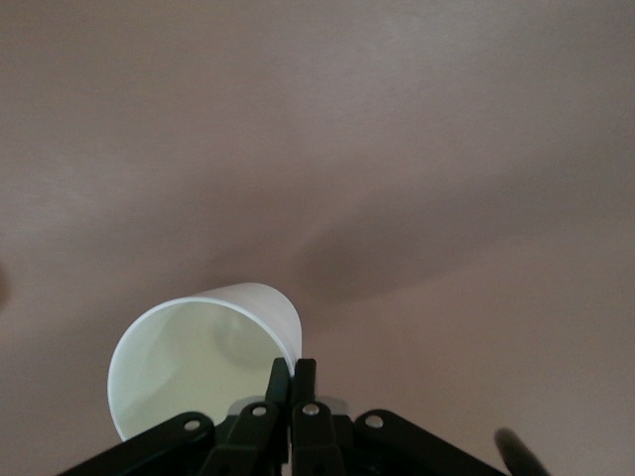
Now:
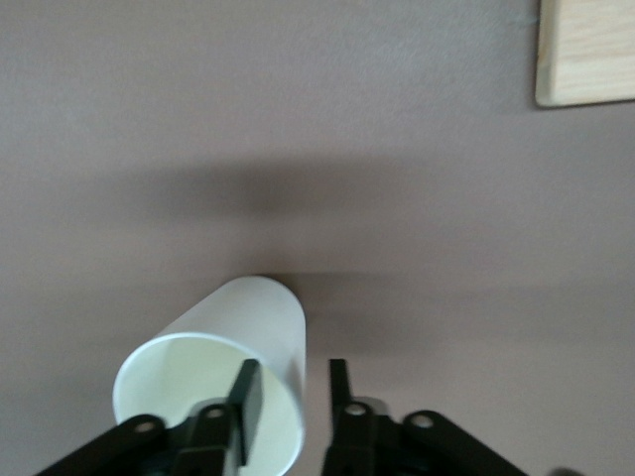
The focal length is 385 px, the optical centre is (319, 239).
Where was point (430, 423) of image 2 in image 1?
on the gripper
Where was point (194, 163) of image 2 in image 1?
[514, 173]
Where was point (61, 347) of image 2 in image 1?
[414, 346]
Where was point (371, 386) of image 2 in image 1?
out of view
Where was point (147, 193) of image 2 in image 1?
[480, 206]
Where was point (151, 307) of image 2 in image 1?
[486, 291]
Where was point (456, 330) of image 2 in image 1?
out of view
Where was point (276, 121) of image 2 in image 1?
[572, 127]
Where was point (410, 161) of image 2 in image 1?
out of view
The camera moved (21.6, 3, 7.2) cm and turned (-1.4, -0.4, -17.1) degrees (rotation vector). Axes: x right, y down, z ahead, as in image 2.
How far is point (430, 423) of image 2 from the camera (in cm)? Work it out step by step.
In image 1: it moves with the camera, so can't triangulate
Estimated depth ≈ 10.6 cm
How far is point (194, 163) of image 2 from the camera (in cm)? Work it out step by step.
In image 1: (514, 173)
Lens distortion: small
With the camera's turn undone = (514, 173) rotated by (1.4, 0.4, 17.1) degrees = (530, 224)
Shift in x = 530 - 194 = 336 px
Pixels from centre = 530 - 319 = 211 px
Depth = (focal length * move right - pixels from centre * move ahead) / shift = (385 * 21.6 - 211 * 7.2) / 336 = (8316 - 1519.2) / 336 = 6796.8 / 336 = 20.2 cm
